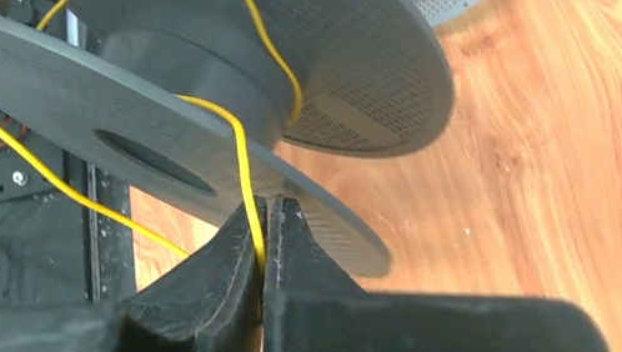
1. Straight-line distance, point (382, 40) to point (518, 99) in centimetres? Digits only.
24.5
2. What depth does the camera see point (169, 68) at in centimetres? Digits only.
18.0
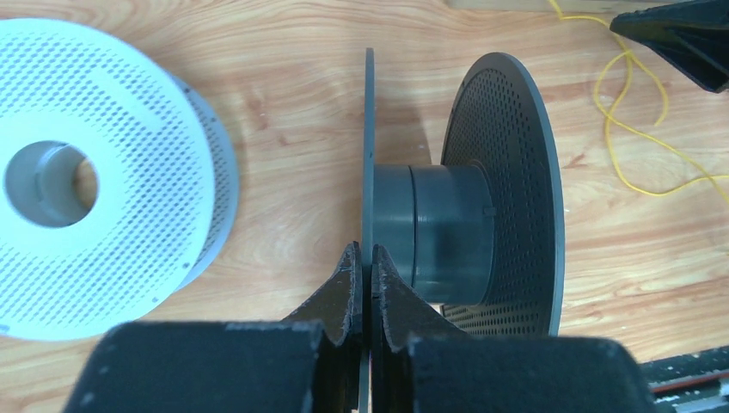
3. Straight-line distance, point (414, 67) to point (62, 145) in centimetres? Digits only.
27.0
4. What depth does the camera see point (414, 67) at in centimetres? Digits only.
31.3
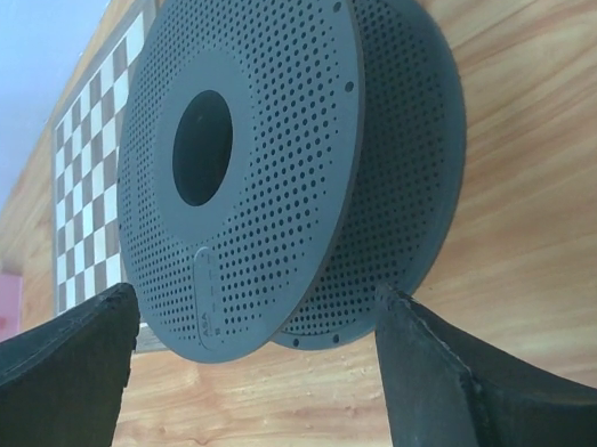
5. Straight-line distance, point (251, 224) to point (118, 2) in centimetres? Digits only.
42.1
6. What depth does the camera see point (103, 176) at in centimetres? Digits only.
43.3
